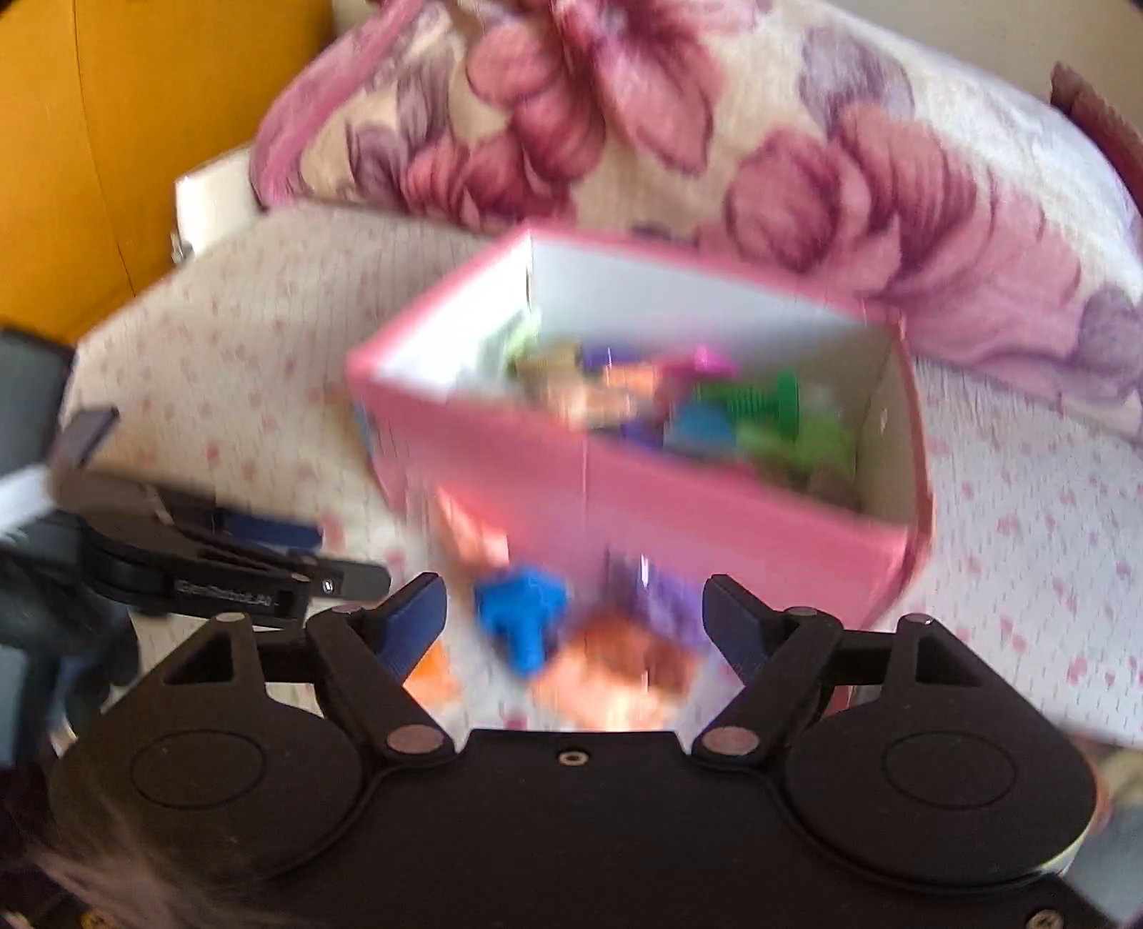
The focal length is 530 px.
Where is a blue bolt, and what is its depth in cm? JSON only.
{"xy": [522, 608], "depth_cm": 24.1}
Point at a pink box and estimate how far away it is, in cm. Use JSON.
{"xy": [644, 514], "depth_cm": 21.9}
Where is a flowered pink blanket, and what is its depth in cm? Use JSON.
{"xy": [715, 143], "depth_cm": 40.9}
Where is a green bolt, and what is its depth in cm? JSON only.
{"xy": [772, 400], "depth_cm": 31.6}
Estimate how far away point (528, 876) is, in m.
0.038
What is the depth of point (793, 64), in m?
0.376
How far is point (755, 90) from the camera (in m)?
0.381
